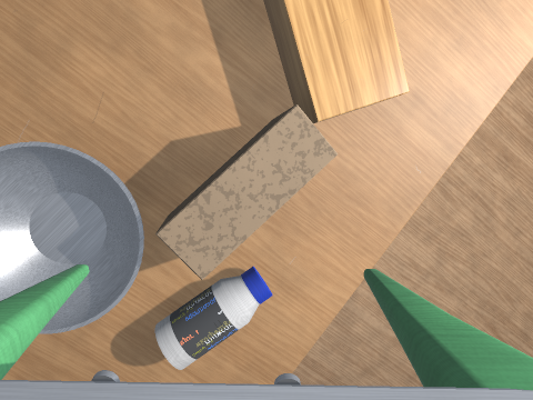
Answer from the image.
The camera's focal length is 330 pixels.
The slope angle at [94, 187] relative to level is 40°.
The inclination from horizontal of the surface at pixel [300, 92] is 90°.
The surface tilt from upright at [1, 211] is 49°.
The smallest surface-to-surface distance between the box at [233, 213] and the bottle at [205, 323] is 2.6cm.
